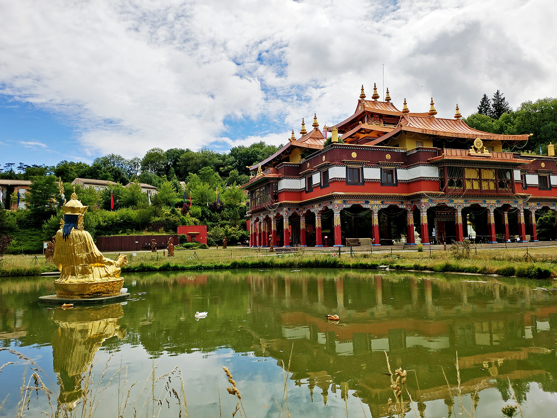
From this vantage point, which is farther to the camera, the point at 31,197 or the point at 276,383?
the point at 31,197

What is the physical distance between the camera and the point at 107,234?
49.1m

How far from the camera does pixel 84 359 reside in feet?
22.1

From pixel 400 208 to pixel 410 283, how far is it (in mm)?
20680

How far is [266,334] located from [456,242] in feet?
76.3

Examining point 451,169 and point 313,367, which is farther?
point 451,169

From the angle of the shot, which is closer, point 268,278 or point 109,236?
point 268,278

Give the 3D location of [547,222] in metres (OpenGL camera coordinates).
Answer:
(26.59, -1.32, -37.62)

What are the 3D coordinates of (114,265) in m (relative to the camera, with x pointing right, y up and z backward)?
(-5.73, -1.96, -13.31)

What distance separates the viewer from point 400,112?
40.3 m

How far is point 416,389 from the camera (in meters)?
5.20

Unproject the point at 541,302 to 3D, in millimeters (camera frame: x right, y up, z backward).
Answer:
(7091, -2526, -10289)

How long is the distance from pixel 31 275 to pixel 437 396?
2335cm

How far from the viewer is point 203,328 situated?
28.6ft

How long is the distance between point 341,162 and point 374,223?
5766 mm

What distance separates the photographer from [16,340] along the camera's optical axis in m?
8.00

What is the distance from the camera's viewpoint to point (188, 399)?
202 inches

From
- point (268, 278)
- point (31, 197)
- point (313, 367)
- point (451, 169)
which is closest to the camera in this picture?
point (313, 367)

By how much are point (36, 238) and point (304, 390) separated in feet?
154

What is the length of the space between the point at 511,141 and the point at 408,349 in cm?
3658

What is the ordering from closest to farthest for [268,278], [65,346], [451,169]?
[65,346] < [268,278] < [451,169]

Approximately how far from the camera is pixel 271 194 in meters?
37.9

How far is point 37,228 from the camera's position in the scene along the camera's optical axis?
44250mm
